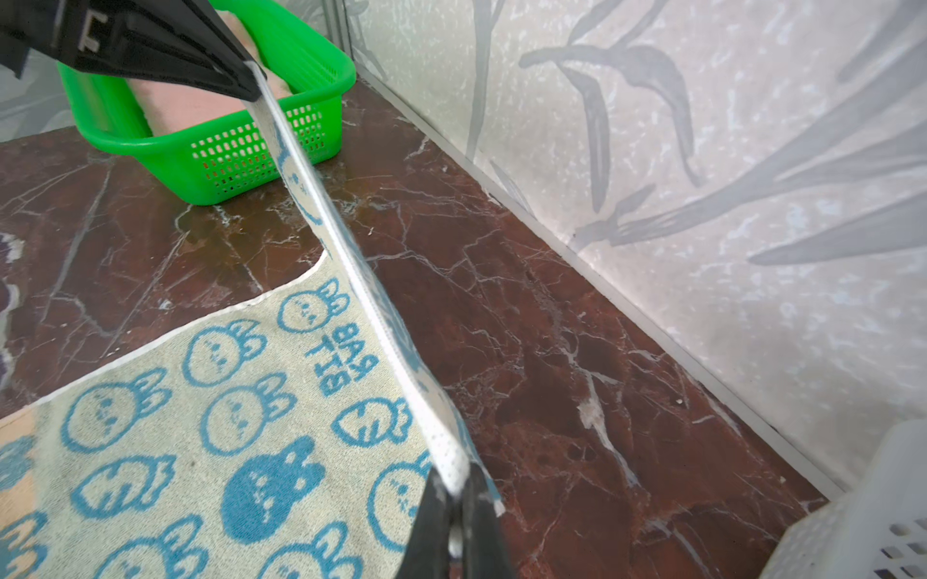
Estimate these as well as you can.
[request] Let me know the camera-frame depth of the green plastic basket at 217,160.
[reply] 13.1 in
